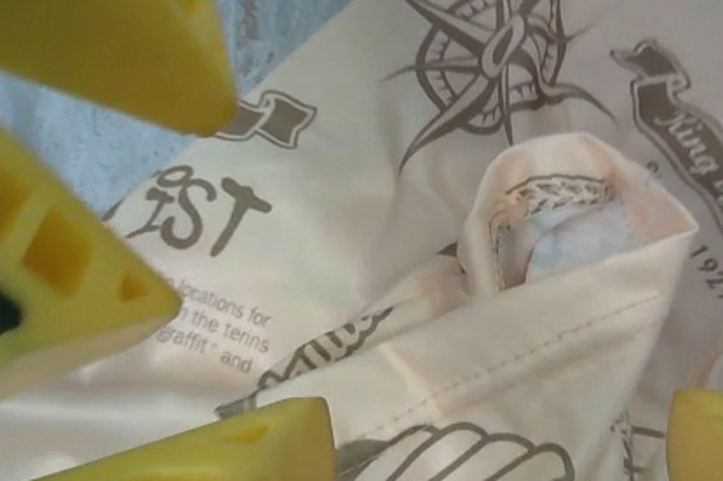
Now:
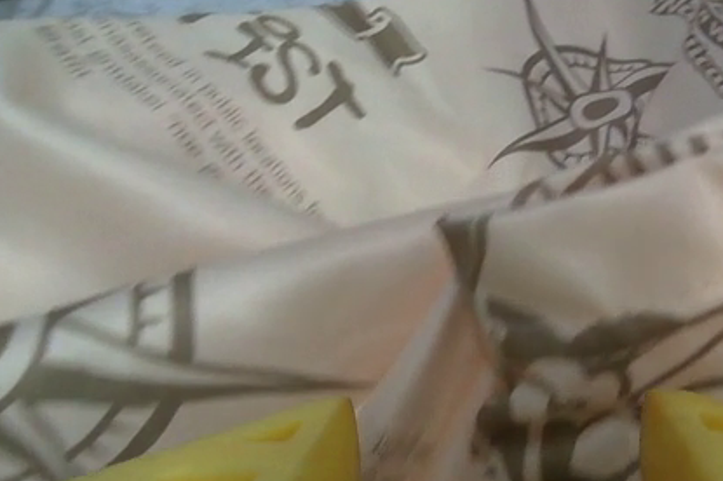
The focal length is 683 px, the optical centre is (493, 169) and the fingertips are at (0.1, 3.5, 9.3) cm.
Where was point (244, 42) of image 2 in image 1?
[153, 207]
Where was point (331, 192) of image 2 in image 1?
[265, 289]
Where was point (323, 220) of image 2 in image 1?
[264, 319]
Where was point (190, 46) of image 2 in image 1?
[115, 237]
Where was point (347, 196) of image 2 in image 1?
[279, 284]
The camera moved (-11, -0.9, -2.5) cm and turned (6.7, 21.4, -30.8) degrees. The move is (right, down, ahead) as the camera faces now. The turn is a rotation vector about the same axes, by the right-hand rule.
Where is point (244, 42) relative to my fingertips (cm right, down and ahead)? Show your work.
In image 1: (153, 207)
Lens distortion: small
With the camera's turn undone = (153, 207) rotated by (-6.7, -21.4, 30.8) degrees = (-227, -11)
Shift in x = -227 - 244 = -471 px
Pixels from centre = -227 - 493 = -720 px
Depth = (focal length * move right - pixels from centre * move ahead) / shift = (683 * (-11) - (-720) * (-2.5)) / (-471) = (-7513 - 1800) / (-471) = -9313 / (-471) = 19.8 cm
Right of the camera = (x - centre x) * depth / focal length = (244 - 493) * 19.8 / 683 = -7.2 cm
Down from the camera = (y - centre y) * depth / focal length = (42 - 169) * 19.8 / 683 = -3.7 cm
Offset = (right, down, depth) - fingertips = (-7.2, -3.7, 19.8) - (0.1, 3.5, 9.3) = (-7.3, -7.2, 10.5) cm
If I closed now, would that point be between the fingertips? no
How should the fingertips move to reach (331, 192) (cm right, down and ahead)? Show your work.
In image 1: (265, 289)
Lens distortion: small
With the camera's turn undone = (265, 289) rotated by (-6.7, -21.4, 30.8) degrees = (-139, 159)
Shift in x = -139 - 331 = -470 px
Pixels from centre = -139 - 493 = -632 px
Depth = (focal length * move right - pixels from centre * move ahead) / shift = (683 * (-11) - (-632) * (-2.5)) / (-470) = (-7513 - 1580) / (-470) = -9093 / (-470) = 19.3 cm
Right of the camera = (x - centre x) * depth / focal length = (331 - 493) * 19.3 / 683 = -4.6 cm
Down from the camera = (y - centre y) * depth / focal length = (192 - 169) * 19.3 / 683 = 0.6 cm
Offset = (right, down, depth) - fingertips = (-4.6, 0.6, 19.3) - (0.1, 3.5, 9.3) = (-4.7, -2.9, 10.0) cm
If I closed now, would that point be between the fingertips? no
